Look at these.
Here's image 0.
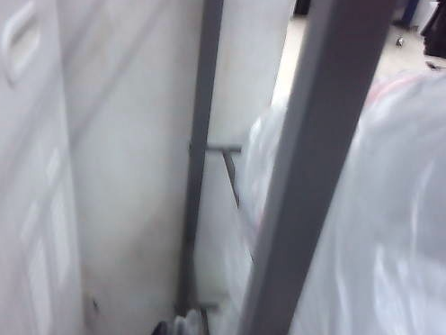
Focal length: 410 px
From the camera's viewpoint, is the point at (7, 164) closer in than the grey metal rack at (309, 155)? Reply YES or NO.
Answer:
NO
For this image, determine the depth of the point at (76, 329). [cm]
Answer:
64.1
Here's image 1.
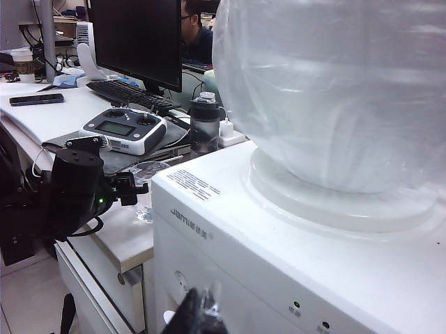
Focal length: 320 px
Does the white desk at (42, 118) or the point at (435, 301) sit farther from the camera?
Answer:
white desk at (42, 118)
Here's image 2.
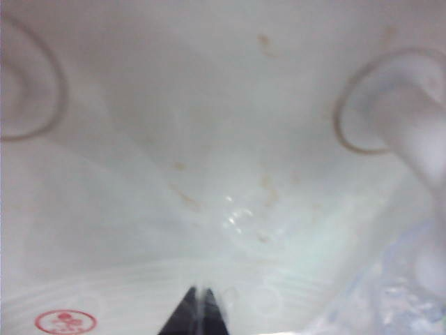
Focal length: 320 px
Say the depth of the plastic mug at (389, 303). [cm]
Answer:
16.7
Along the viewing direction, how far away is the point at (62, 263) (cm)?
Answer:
11.1
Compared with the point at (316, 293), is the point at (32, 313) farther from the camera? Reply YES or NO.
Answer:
NO
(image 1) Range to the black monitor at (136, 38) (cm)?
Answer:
104.9
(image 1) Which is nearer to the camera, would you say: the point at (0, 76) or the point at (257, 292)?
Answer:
point at (257, 292)
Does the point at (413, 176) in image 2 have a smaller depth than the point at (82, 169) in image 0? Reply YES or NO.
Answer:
YES
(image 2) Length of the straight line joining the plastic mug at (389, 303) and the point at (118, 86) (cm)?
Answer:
17.0
